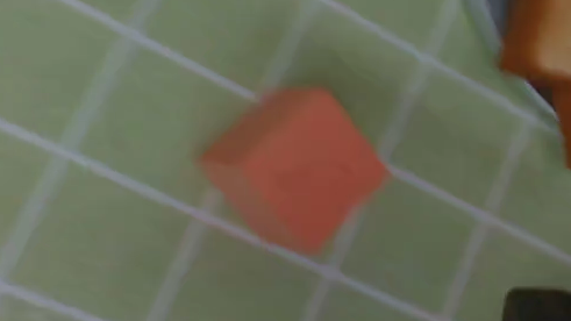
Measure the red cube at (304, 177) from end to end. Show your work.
True span ≈ 4.5 cm
Endpoints: (246, 112), (343, 221)
Span in pixels = √((343 - 246)² + (221 - 112)²) = 146 px
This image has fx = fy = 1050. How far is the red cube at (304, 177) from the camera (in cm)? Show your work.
Distance from the camera = focal length × true span / span in pixels = 1050 × 4.5 / 146 = 32.4 cm
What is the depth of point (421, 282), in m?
0.35
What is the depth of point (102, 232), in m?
0.30
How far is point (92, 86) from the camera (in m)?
0.31
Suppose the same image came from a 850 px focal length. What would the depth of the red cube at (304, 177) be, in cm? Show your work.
Distance from the camera = focal length × true span / span in pixels = 850 × 4.5 / 146 = 26.2 cm
